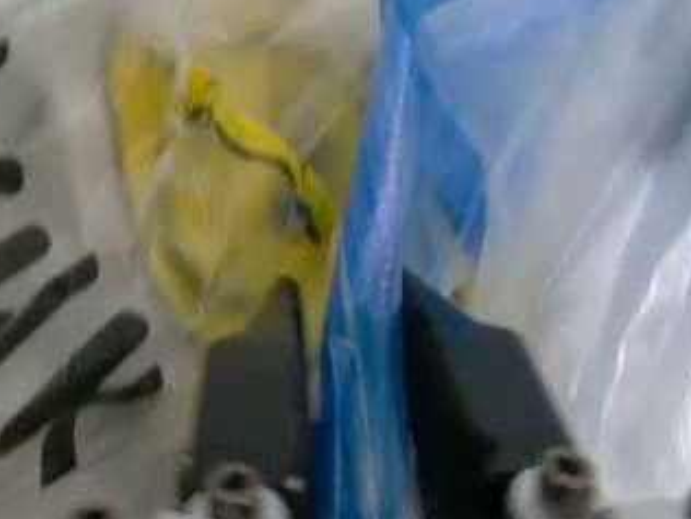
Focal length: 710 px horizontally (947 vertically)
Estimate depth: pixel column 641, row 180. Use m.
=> 0.164
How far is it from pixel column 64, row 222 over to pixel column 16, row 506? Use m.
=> 0.062
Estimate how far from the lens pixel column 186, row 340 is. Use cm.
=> 19.8
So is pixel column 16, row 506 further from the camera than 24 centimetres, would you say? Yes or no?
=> no
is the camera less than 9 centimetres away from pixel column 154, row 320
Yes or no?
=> no
